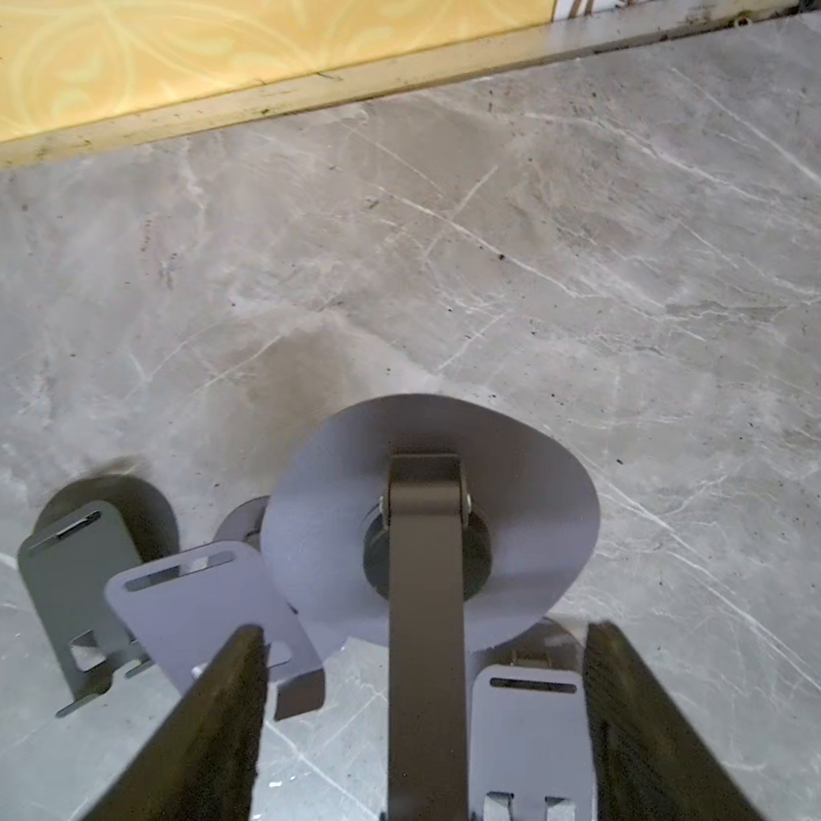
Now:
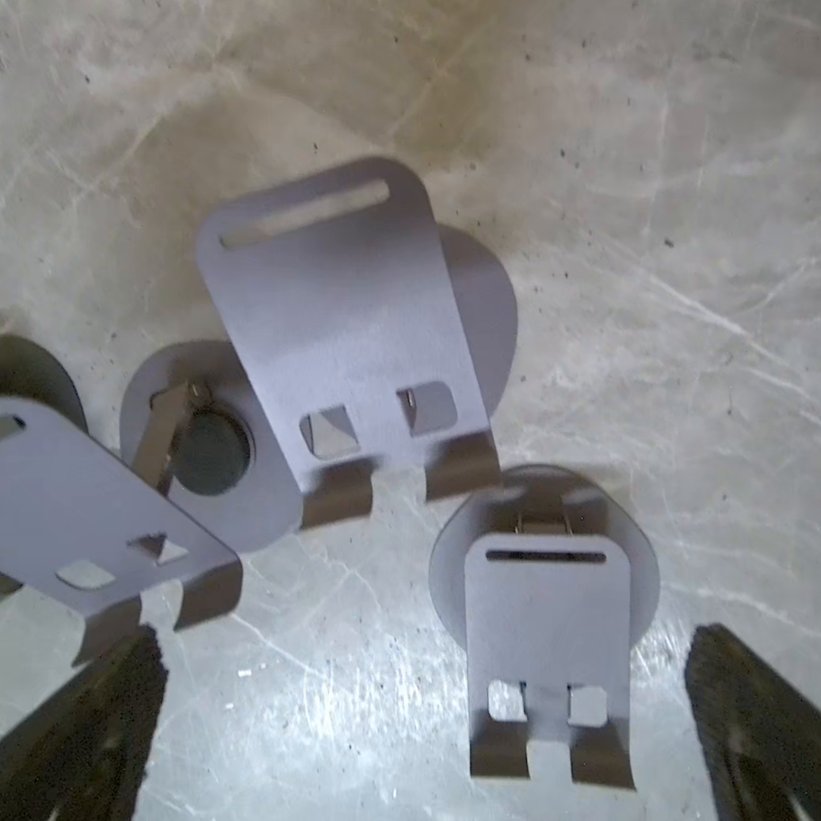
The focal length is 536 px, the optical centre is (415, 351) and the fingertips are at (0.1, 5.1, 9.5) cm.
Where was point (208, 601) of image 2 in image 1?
[297, 701]
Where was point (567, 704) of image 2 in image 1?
[544, 816]
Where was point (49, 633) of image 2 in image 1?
[106, 740]
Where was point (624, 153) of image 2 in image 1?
[592, 400]
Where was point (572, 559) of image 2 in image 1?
[551, 689]
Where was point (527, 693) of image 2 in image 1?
[514, 804]
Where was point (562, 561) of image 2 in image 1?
[544, 690]
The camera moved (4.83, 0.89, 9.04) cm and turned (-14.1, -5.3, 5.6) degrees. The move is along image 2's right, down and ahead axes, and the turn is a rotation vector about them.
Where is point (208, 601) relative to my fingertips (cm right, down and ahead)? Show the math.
In image 1: (297, 701)
Lens distortion: small
Without the rotation = (297, 701) rotated by (14.1, 5.3, -5.6) degrees = (383, 539)
Parallax in x = 383 - 208 = 175 px
Pixels from centre = 383 - 415 = -32 px
Depth = (focal length * move right - pixels from centre * move ahead) / parallax = (536 * 4.83 - (-32) * 9.04) / 175 = (2588.88 - (-289.28)) / 175 = 2878.16 / 175 = 16.4 cm
Right of the camera ≈ -6.4 cm
Down from the camera ≈ 7.2 cm
From the fingertips = (right, down, depth) - fingertips = (-6.4, 7.2, 16.4) - (0.1, 5.1, 9.5) = (-6.5, 2.1, 6.9) cm
Between the fingers? no
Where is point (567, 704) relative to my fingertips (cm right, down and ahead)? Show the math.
In image 1: (544, 816)
Lens distortion: small, but non-square pixels can throw off triangulation
Estimated depth ≈ 19.8 cm
Right of the camera ≈ 5.6 cm
Down from the camera ≈ 12.2 cm
From the fingertips = (right, down, depth) - fingertips = (5.6, 12.2, 19.8) - (0.1, 5.1, 9.5) = (5.5, 7.1, 10.3) cm
Between the fingers? no
